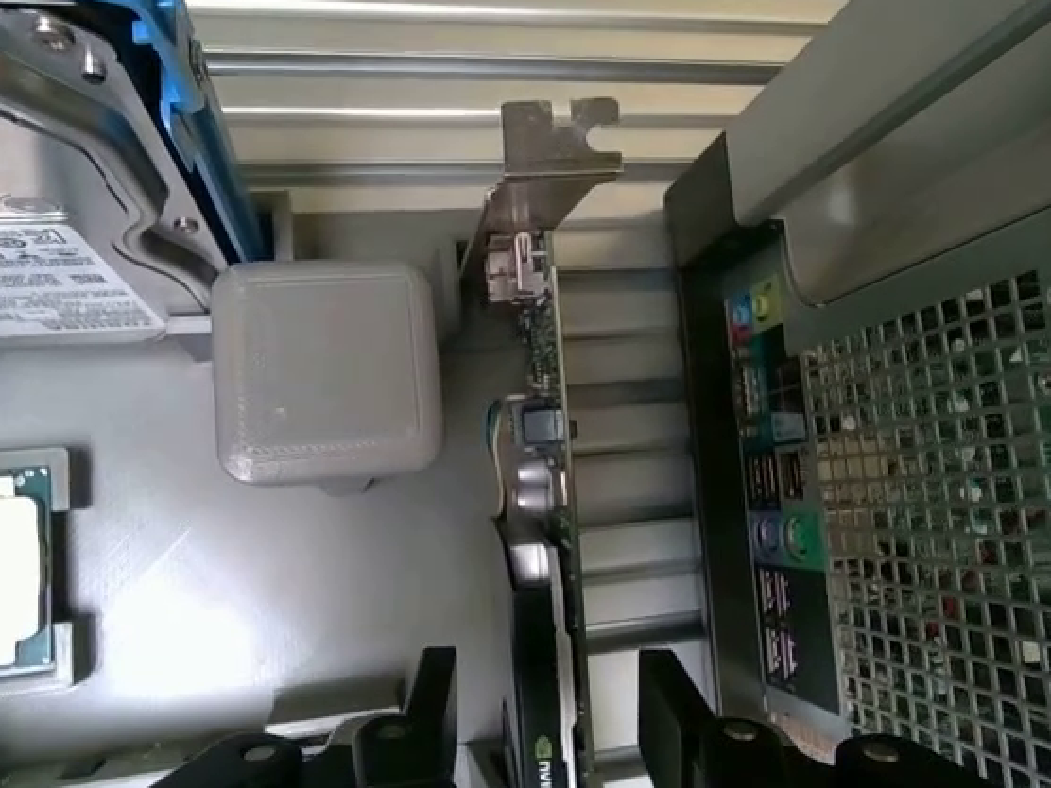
Q1. Should the grey block at (x=327, y=375) be moved right or left so that it lands in the horizontal middle of the photo?
A1. Right

Q2. Compared with the grey tray at (x=363, y=571), is the case at (x=893, y=496) further right or left in the photo?
A2. Right

Q3. In the camera's frame, what displacement brings the grey block at (x=327, y=375) to where the gpu at (x=539, y=722) is? Give left/right, up/down and forward/back. No need to be exact.
A3. Right: 30 mm / down: 71 mm / forward: 61 mm

